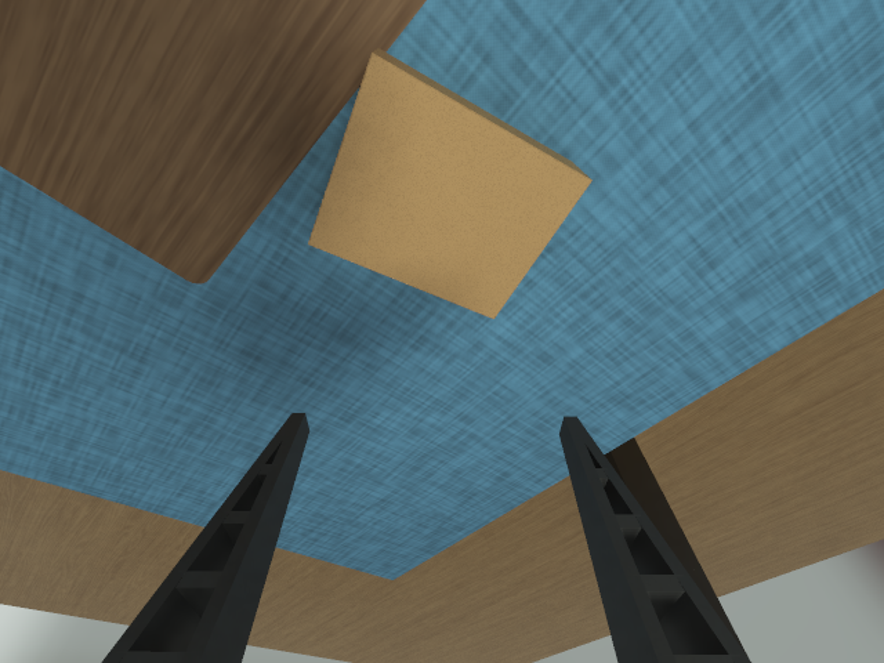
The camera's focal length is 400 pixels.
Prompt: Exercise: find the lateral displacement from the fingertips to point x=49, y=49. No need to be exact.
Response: 9 inches left

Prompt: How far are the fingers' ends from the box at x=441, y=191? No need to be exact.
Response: ~7 inches

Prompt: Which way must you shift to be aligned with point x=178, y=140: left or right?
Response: left

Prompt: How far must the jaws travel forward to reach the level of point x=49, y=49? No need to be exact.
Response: ~9 inches

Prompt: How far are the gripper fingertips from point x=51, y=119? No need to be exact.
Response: ~13 inches

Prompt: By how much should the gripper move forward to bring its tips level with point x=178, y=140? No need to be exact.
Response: ~9 inches

